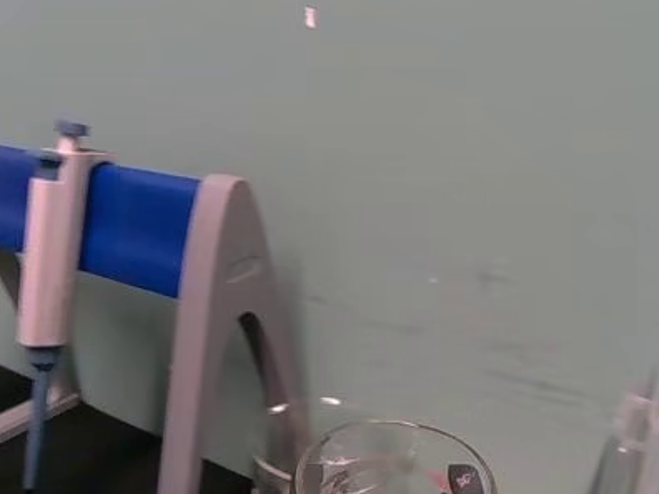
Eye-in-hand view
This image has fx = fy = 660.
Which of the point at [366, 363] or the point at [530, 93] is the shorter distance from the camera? point at [530, 93]
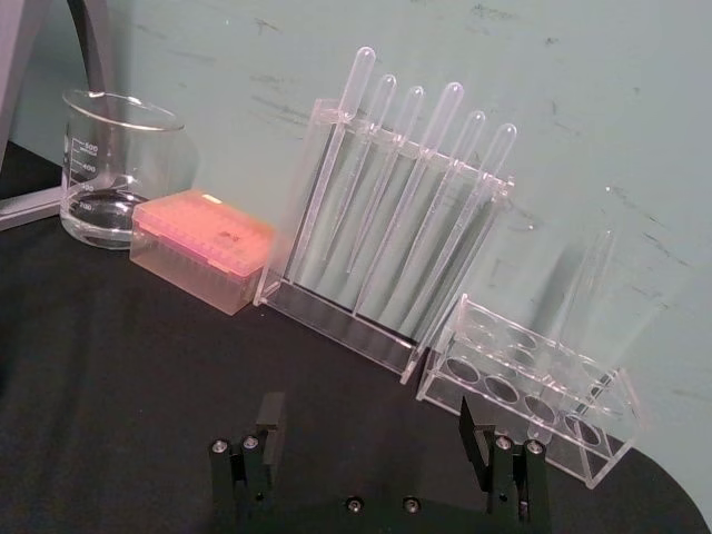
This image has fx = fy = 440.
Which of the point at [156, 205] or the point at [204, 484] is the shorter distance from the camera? point at [204, 484]
